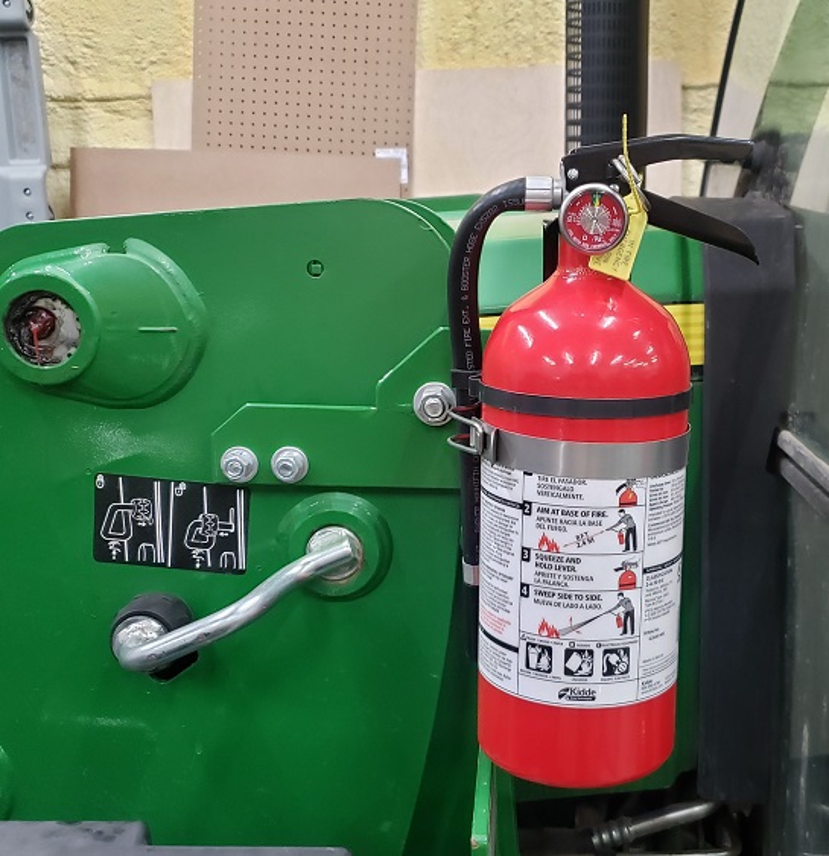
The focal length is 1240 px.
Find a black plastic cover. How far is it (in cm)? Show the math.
Location: (743, 500)
Edge pixels: (738, 802), (752, 199)
Size in pixels = √((752 − 738)² + (802 − 199)²) = 603 px
Actual size ≈ 40.0 cm
Depth = focal length × actual size ÷ size in pixels = 1240 × 40.0 ÷ 603 = 82.3 cm
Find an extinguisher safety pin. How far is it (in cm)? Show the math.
Location: (632, 178)
Edge pixels: (618, 158), (650, 207)
Size in pixels = √((650 − 618)² + (207 − 158)²) = 59 px
Actual size ≈ 3.4 cm
Depth = focal length × actual size ÷ size in pixels = 1240 × 3.4 ÷ 59 = 71.5 cm
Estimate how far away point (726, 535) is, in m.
0.821
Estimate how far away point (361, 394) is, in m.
0.829
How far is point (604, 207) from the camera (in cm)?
72.5
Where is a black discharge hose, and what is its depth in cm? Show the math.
Location: (470, 365)
Edge pixels: (470, 653), (489, 192)
Size in pixels = √((489 − 470)² + (653 − 192)²) = 461 px
Actual size ≈ 28.7 cm
Depth = focal length × actual size ÷ size in pixels = 1240 × 28.7 ÷ 461 = 77.2 cm
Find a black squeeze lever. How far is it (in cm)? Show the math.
Location: (659, 206)
Edge pixels: (574, 149), (753, 245)
Size in pixels = √((753 − 574)² + (245 − 149)²) = 203 px
Actual size ≈ 12.4 cm
Depth = focal length × actual size ÷ size in pixels = 1240 × 12.4 ÷ 203 = 75.7 cm
